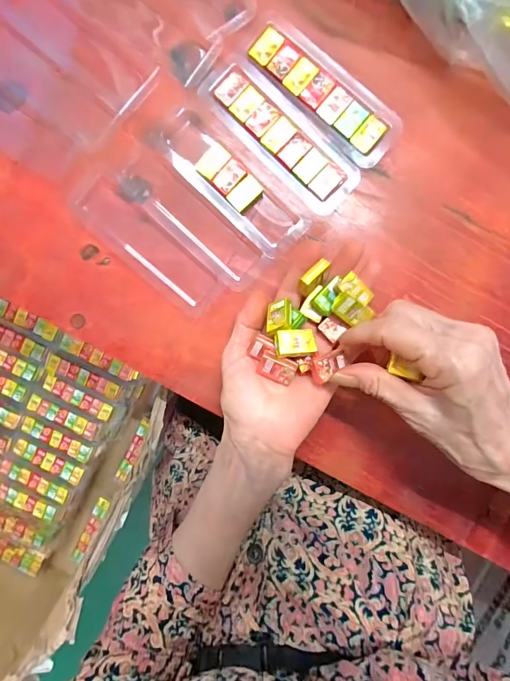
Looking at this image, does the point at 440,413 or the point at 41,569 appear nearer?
the point at 440,413

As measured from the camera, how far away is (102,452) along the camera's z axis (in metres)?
0.643

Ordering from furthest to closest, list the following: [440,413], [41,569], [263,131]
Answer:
[41,569] → [263,131] → [440,413]

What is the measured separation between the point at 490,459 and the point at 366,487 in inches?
4.92

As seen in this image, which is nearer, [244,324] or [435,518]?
[244,324]

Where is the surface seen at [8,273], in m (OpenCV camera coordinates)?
(-0.202, -0.054, 0.297)

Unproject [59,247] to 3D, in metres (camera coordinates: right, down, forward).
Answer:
(-0.160, -0.076, 0.296)

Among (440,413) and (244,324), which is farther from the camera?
(244,324)

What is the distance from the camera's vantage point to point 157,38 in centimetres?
28.6

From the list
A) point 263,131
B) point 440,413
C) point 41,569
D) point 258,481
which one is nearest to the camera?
point 440,413

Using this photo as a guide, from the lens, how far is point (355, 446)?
0.972 feet

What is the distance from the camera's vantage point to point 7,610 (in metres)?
0.602

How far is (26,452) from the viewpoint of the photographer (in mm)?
593

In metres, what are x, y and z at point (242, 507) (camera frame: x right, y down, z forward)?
(-0.009, 0.116, 0.252)

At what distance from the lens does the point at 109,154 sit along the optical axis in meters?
0.290

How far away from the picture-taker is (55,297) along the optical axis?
294 millimetres

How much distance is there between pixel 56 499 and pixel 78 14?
622mm

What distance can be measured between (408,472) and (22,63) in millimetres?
455

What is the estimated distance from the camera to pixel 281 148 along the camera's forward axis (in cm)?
27.9

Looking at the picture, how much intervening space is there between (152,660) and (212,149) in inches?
15.02

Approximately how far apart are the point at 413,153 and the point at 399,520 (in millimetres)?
317

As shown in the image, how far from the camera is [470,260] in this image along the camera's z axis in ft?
0.971

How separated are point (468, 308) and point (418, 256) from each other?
62mm
